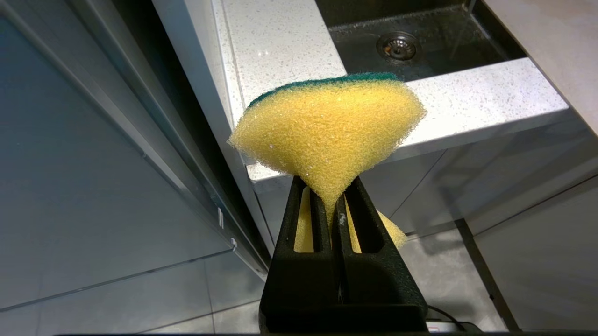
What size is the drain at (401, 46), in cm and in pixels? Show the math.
Real size ≈ 10.5 cm
Edges: (376, 46), (418, 46)
Size in the image = 418 - 376 = 42 px
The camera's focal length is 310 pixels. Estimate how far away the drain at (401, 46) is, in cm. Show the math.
Depth = focal length · real size / size in the image = 310 · 10.5 / 42 = 77.5 cm
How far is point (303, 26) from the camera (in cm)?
46.6
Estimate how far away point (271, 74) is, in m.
0.424
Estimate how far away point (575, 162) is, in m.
0.627
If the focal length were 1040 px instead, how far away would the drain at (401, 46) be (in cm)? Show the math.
Depth = focal length · real size / size in the image = 1040 · 10.5 / 42 = 260.0 cm
